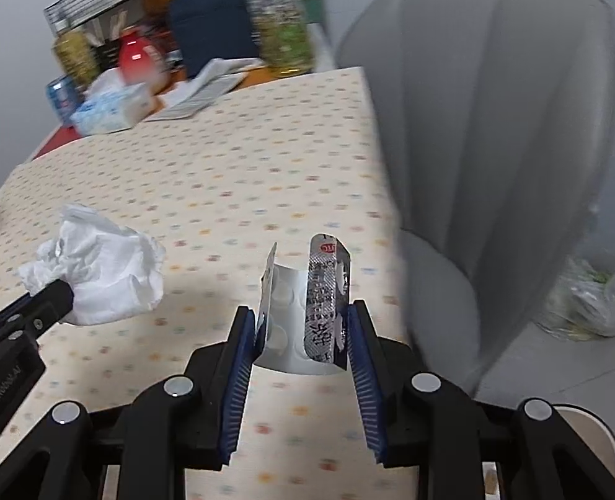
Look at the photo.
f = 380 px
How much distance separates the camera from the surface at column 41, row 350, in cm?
28.6 centimeters.
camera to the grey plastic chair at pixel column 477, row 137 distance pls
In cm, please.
48.8 centimeters.
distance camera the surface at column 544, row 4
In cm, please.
32.1 centimeters.
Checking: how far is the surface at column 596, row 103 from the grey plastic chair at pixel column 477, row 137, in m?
0.220 meters.
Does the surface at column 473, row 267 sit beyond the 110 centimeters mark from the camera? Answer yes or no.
No.
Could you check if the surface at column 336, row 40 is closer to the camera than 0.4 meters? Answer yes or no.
No.
